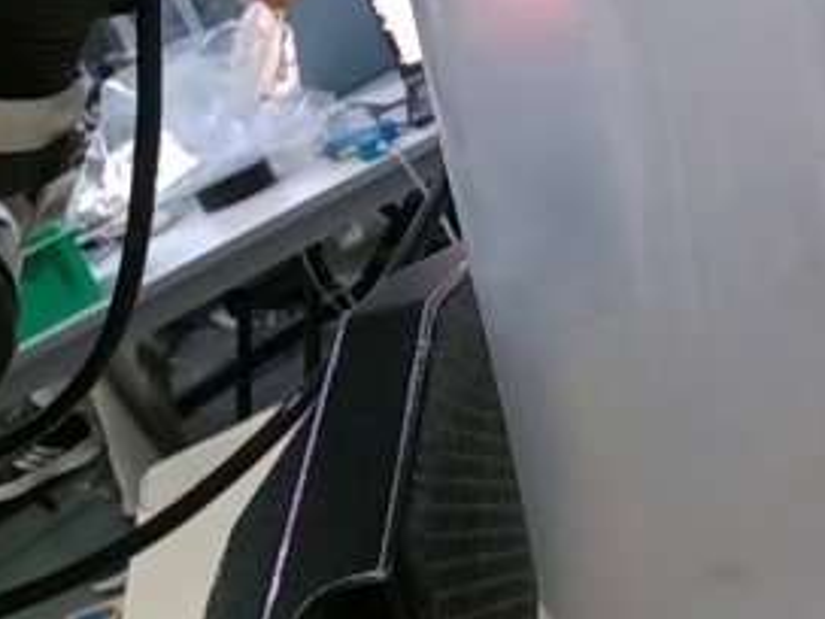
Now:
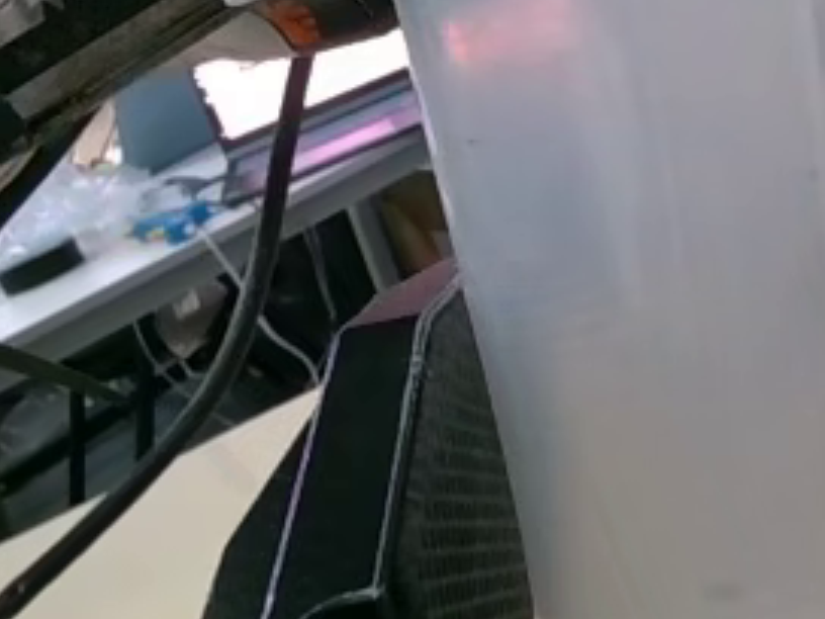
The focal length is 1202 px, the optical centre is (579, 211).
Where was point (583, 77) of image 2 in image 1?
moved
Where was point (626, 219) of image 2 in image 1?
moved
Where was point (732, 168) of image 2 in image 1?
moved
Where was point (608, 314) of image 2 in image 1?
moved
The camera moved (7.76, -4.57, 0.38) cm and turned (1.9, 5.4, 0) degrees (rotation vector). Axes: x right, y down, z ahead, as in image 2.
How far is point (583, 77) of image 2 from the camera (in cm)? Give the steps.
Same point in image 1: it moved, so can't triangulate
Depth by eye ≈ 7.6 cm
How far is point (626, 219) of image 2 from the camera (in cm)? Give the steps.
Same point in image 1: it moved, so can't triangulate
Depth by eye ≈ 7.8 cm
